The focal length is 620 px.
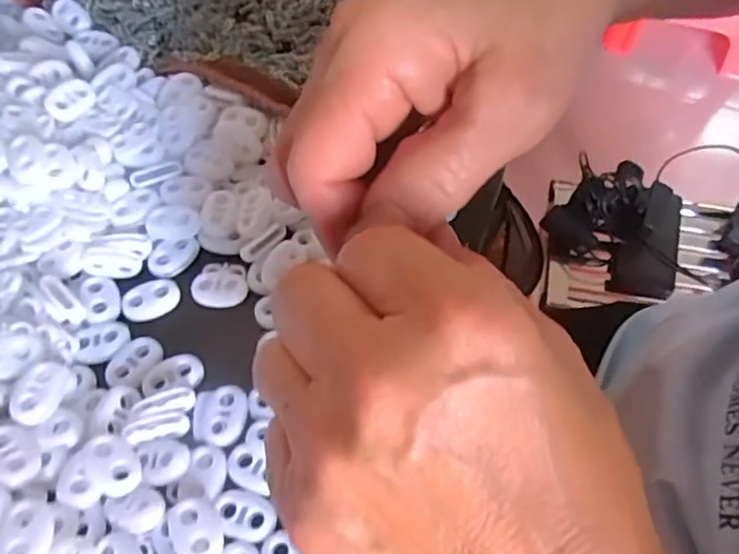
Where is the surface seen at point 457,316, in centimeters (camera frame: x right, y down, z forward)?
(1.9, 0.9, 13.3)

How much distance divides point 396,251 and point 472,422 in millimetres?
48

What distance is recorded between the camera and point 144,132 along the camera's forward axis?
286 mm

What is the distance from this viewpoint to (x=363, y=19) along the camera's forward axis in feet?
0.528

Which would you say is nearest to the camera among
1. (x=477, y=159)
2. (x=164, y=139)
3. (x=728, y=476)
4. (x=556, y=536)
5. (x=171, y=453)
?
(x=556, y=536)

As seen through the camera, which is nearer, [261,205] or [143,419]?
[143,419]

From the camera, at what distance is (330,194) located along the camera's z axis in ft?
0.584

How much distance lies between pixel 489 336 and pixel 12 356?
0.185 m

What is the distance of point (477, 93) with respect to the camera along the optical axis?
163 millimetres

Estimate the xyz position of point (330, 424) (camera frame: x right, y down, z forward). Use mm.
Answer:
(-9, 33, 140)

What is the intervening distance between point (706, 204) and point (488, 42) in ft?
2.628

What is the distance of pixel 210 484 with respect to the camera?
0.723 feet

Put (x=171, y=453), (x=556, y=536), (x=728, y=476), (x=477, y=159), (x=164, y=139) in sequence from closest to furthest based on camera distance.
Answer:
1. (x=556, y=536)
2. (x=477, y=159)
3. (x=171, y=453)
4. (x=728, y=476)
5. (x=164, y=139)

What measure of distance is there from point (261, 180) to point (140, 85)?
78 mm

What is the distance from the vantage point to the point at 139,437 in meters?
0.223

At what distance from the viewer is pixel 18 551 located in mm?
197

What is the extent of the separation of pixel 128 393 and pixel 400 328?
0.139 meters

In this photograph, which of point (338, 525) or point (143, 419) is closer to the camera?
point (338, 525)

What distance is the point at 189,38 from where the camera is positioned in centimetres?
33.6

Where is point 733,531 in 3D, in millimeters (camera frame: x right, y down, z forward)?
(140, 98, 231)

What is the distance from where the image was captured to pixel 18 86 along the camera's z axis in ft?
0.962

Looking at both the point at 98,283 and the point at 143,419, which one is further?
the point at 98,283

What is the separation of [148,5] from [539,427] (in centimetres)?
33.1
